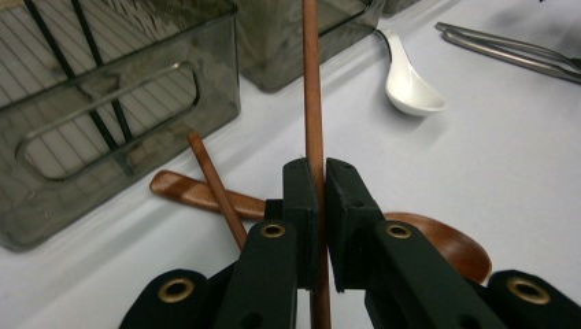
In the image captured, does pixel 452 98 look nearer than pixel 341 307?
No

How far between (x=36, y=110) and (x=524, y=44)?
0.39 meters

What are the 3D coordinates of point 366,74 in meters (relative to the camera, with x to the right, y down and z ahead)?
(0.065, -0.077, 0.255)

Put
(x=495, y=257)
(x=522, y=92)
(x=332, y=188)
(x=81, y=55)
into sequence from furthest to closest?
1. (x=522, y=92)
2. (x=81, y=55)
3. (x=495, y=257)
4. (x=332, y=188)

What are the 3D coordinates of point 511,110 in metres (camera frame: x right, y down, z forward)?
(0.184, -0.045, 0.245)

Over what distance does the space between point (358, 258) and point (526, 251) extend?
6.15 inches

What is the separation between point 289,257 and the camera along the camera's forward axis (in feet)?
0.20

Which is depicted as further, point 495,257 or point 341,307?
point 495,257

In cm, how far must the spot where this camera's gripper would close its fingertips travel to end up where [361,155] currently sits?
10.0

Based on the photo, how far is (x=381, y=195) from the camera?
18.7 cm

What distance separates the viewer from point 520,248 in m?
0.17

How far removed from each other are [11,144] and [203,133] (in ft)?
0.32

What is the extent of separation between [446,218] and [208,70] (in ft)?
0.54

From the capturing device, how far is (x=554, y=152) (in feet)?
0.73

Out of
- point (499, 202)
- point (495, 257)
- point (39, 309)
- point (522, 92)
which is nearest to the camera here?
point (39, 309)

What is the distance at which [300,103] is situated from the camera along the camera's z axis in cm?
22.9

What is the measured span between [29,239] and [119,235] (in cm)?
4.0

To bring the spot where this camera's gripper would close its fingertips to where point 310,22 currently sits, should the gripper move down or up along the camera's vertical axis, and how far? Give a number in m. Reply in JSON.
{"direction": "up", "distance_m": 0.071}

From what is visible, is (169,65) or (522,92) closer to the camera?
(169,65)

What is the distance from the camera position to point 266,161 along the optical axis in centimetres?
19.5

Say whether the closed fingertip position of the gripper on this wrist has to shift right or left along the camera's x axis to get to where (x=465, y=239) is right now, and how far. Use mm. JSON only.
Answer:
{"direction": "right", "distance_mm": 83}

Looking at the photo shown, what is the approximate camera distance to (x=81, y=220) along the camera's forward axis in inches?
6.35

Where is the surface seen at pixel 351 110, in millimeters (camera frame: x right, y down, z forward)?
(47, -42, 229)

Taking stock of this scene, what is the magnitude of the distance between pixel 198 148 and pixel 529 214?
214mm

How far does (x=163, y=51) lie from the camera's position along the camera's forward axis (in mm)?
135

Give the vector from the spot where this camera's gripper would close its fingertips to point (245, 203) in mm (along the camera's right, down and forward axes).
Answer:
(-35, 15, 54)

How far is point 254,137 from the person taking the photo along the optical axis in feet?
0.67
